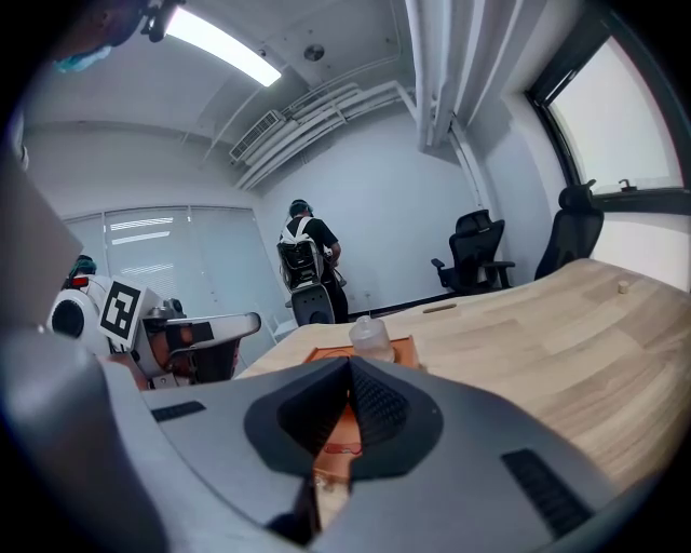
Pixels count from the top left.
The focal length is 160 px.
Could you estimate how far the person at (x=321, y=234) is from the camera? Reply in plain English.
Depth: 1.30 metres.
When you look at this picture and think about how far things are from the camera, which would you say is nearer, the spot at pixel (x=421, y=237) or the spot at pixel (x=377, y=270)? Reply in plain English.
Going with the spot at pixel (x=421, y=237).
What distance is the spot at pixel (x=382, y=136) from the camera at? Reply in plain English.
1.79 metres, roughly.
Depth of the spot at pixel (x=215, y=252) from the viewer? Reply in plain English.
Close to 1.84 metres.
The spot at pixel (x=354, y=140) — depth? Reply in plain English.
It's roughly 1.93 metres from the lens.
